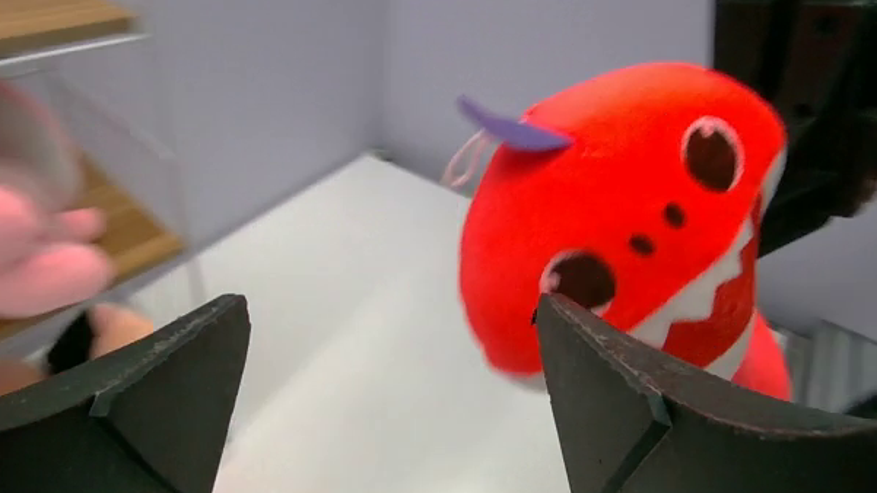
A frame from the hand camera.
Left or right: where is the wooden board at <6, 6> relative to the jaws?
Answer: left
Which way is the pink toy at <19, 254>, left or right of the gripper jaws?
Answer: left
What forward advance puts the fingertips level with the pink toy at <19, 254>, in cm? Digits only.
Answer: 11
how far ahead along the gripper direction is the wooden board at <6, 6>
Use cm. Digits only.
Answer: 23
